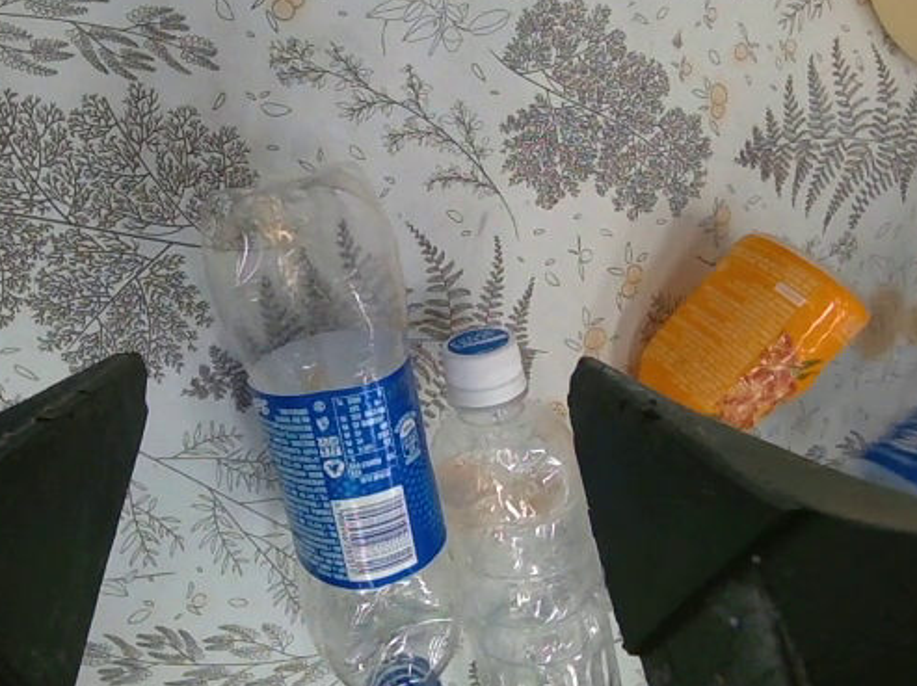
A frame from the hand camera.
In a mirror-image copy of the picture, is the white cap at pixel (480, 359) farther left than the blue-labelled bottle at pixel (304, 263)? yes
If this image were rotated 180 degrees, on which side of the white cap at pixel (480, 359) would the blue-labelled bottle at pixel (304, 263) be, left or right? right
